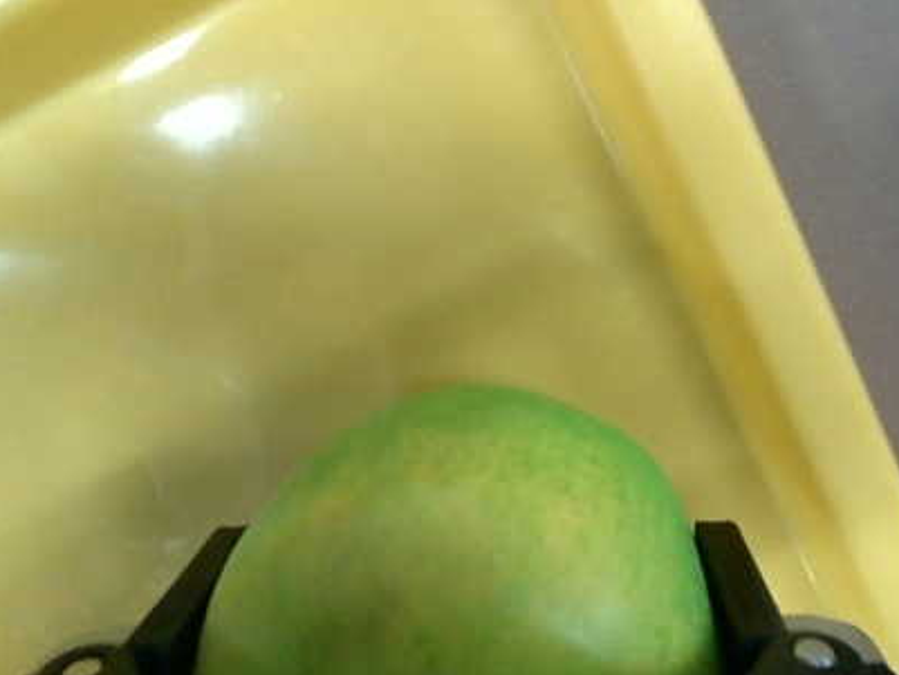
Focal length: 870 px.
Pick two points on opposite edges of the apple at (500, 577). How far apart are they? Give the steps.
True size ≈ 6.8 cm
Edges: (220, 577), (702, 577)
Size in the image = 702 - 220 = 482 px
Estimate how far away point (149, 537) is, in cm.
20.2
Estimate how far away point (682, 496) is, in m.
0.191
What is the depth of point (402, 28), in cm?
16.6
